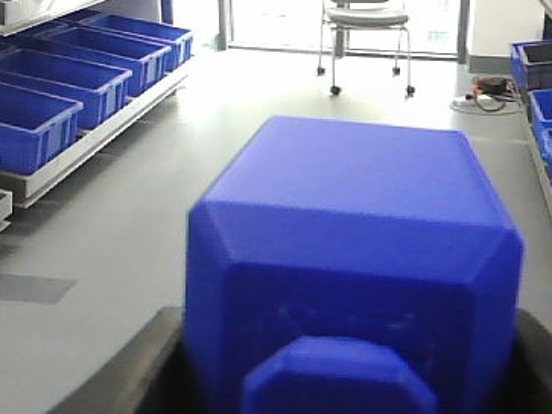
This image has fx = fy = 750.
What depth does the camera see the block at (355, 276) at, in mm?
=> Depth: 94 mm.
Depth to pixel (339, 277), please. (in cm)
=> The camera is 9.4 cm from pixel (339, 277).
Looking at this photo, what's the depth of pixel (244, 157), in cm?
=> The camera is 13.9 cm from pixel (244, 157).
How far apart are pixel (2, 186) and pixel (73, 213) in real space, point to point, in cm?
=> I get 30.1 cm.
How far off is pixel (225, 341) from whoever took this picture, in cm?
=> Pixel (225, 341) sits about 9.9 cm away.
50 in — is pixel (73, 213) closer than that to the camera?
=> Nope.
